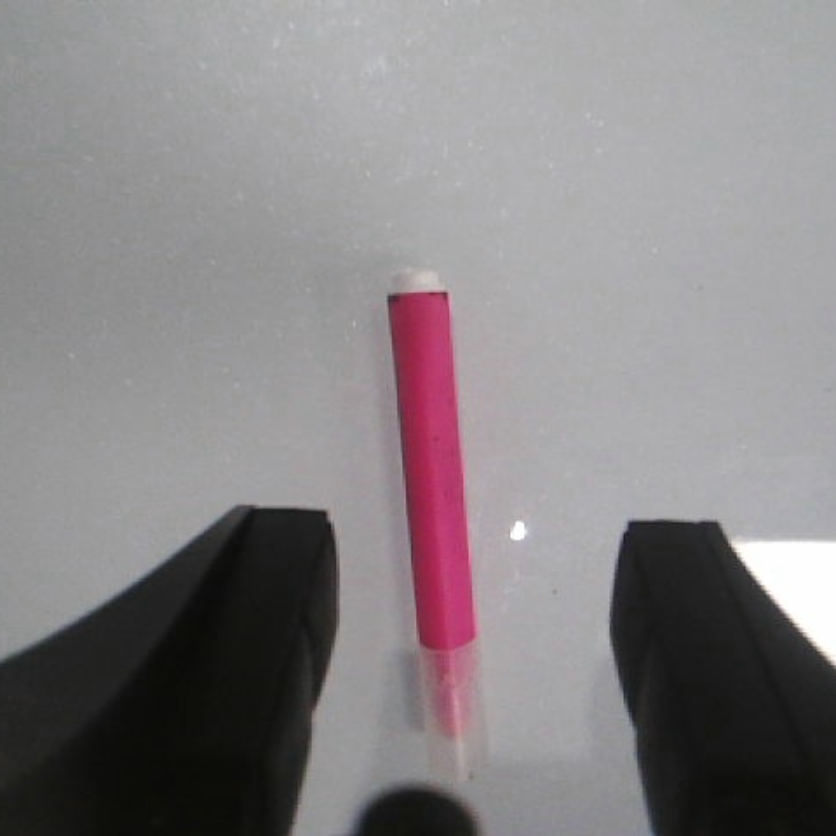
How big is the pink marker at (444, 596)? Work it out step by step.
Physical size ~ 13.7 cm
Endpoints: (416, 271), (460, 776)
Size in pixels = sqrt((460 - 416)**2 + (776 - 271)**2) = 507 px
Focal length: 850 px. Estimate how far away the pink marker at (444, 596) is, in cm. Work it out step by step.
Distance = focal length * physical size / size in pixels = 850 * 13.7 / 507 = 23.0 cm
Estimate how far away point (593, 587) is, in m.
0.234
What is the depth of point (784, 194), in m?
0.231
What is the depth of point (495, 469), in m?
0.231
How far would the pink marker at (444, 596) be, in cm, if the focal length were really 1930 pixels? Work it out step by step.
Distance = focal length * physical size / size in pixels = 1930 * 13.7 / 507 = 52.2 cm
